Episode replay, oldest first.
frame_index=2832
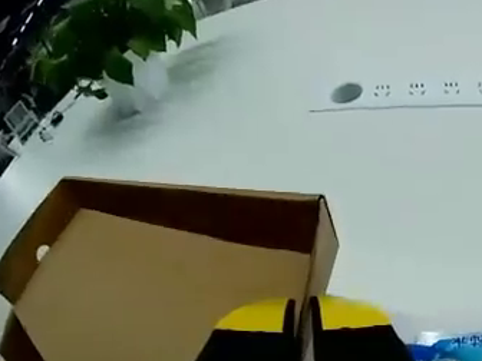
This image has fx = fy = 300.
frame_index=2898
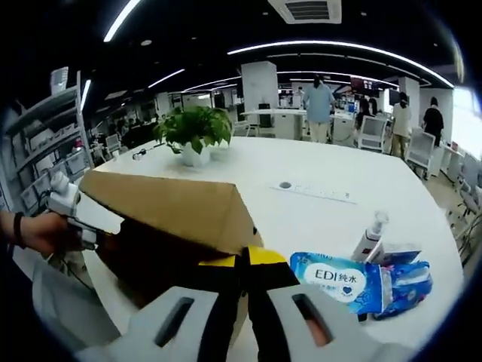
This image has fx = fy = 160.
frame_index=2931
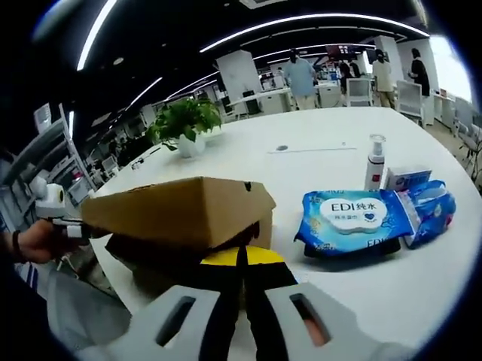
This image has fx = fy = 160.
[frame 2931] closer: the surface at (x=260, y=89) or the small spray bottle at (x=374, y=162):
The small spray bottle at (x=374, y=162).
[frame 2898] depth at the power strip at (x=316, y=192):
453 mm.
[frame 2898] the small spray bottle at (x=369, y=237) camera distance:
182 mm.
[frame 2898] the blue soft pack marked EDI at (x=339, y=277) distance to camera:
175 mm.
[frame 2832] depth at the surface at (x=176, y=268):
186 mm.
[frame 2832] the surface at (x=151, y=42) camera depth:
500 mm.
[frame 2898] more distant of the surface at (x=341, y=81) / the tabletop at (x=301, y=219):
The surface at (x=341, y=81).
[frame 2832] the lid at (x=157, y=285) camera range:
182 mm.
